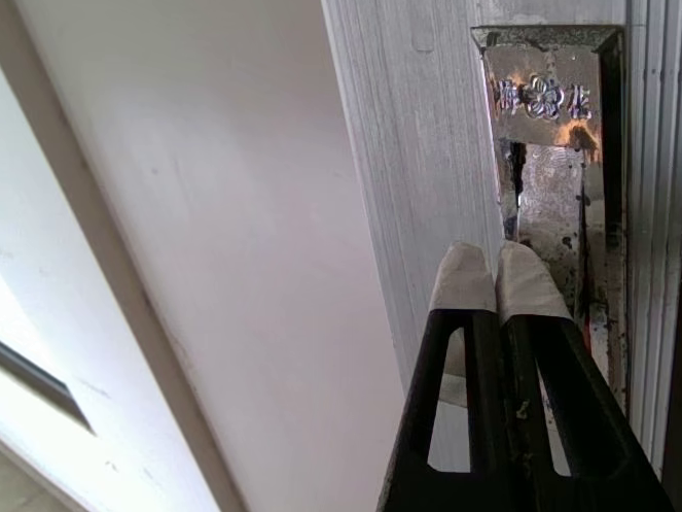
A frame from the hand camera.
**Is pixel (59, 169) nearer to the camera than pixel (4, 344), or the other way round?**
pixel (59, 169)

**Please tell me the depth of pixel (168, 77) as seen from the camera. Report lengths in centimeters. Number only.**
57.3

**depth from camera for pixel (58, 148)
Report lengths in centimeters. Number only.**
76.2

